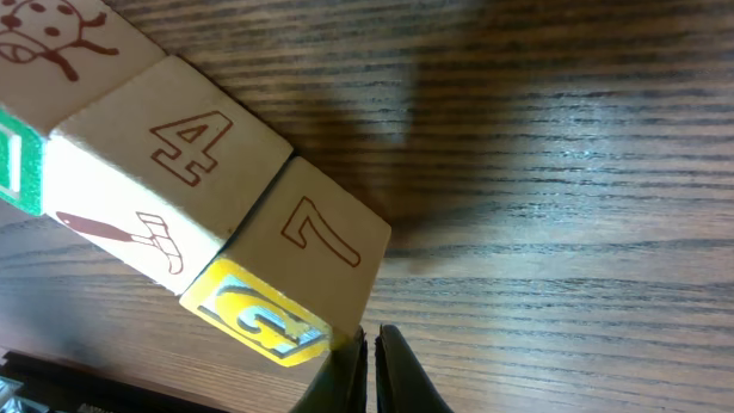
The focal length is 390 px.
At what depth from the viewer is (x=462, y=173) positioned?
7.7 centimetres

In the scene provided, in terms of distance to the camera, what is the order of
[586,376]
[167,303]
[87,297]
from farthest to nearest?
[87,297] → [167,303] → [586,376]

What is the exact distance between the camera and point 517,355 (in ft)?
0.376

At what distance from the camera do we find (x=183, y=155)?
0.232 feet

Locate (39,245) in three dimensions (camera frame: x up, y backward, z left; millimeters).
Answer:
(-16, -164, 139)

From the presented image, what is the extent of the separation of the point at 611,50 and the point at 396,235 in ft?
0.188

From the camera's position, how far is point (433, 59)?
2.49 inches

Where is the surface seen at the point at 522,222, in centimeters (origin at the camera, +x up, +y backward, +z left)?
(-0.3, -8.1, -3.3)

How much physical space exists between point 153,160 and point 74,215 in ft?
0.079

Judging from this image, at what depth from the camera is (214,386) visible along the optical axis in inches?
9.12

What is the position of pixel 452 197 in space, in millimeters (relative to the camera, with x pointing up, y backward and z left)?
(2, -82, -18)

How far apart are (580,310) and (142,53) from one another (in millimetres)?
113

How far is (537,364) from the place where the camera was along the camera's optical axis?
115mm

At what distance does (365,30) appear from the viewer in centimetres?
6.3

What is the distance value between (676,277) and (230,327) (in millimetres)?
94

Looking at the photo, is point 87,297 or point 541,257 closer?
point 541,257

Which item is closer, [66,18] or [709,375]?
[66,18]

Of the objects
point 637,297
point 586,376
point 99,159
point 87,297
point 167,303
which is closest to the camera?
point 99,159

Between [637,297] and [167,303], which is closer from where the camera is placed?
[637,297]

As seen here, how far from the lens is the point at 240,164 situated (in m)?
0.076

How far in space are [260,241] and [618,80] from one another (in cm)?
6.6

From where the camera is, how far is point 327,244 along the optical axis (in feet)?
0.267
